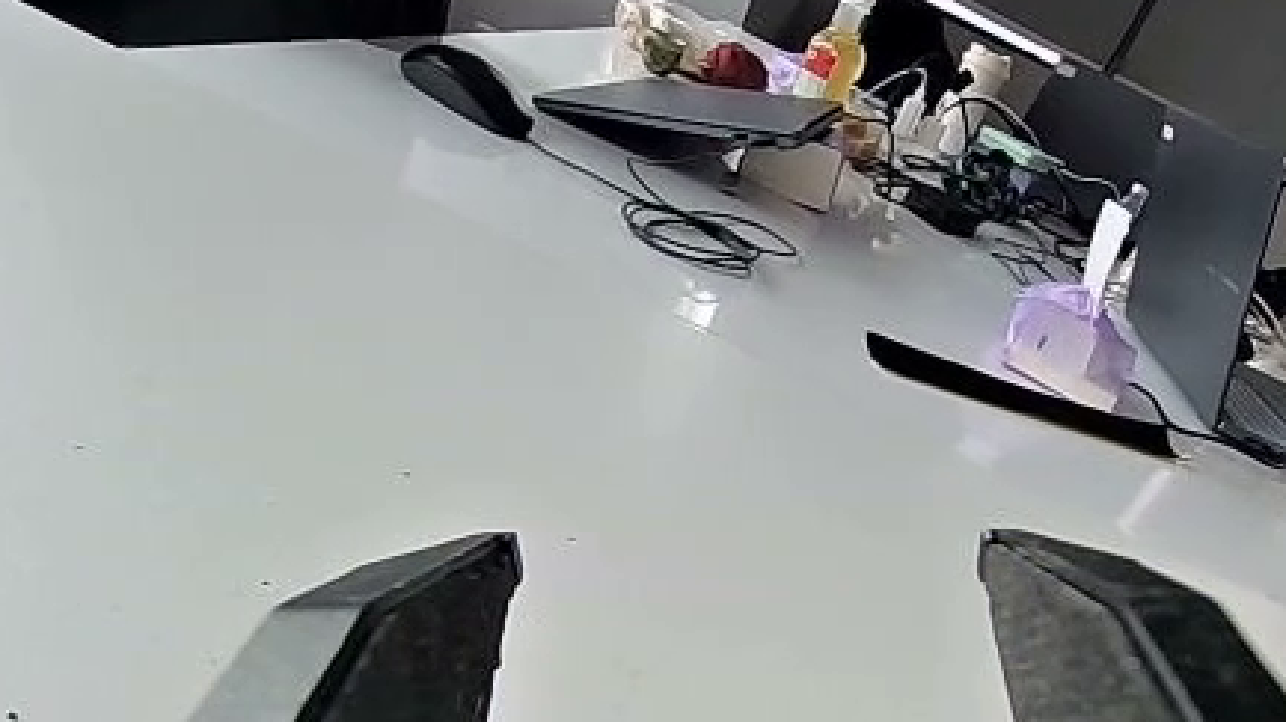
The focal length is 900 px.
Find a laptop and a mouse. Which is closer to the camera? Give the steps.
Laptop: at (1207, 227), depth ~ 86.6 cm
Mouse: at (446, 72), depth ~ 67.3 cm
Depths: 67.3 < 86.6
Closer to the camera: mouse
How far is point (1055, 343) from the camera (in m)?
0.72
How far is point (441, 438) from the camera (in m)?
0.34
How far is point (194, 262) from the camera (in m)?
0.37
